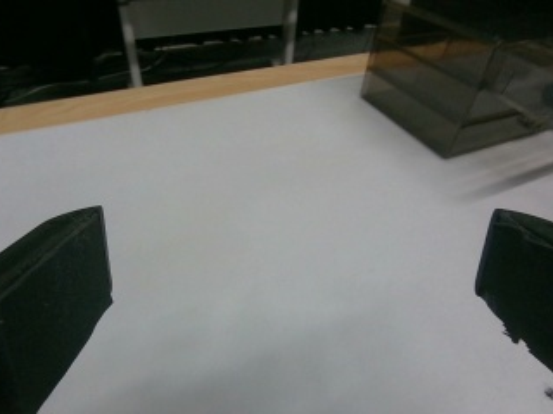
camera to the box near (x=488, y=78) distance pls
(in m) Answer: about 0.299 m
Estimate, in the real 3D scene, the distance from the box near (x=488, y=78) to the surface at (x=270, y=30). (in m) Answer: about 2.030 m
The surface at (x=460, y=135) farther than the surface at (x=298, y=264) by, in m? Answer: about 0.083 m
closest to cam between the surface at (x=0, y=178) and the surface at (x=49, y=38)? Answer: the surface at (x=0, y=178)
Estimate depth: the surface at (x=400, y=345). (in m) Answer: about 0.217 m
What is the distance between the camera and the surface at (x=209, y=64), in m? Answer: about 1.980 m
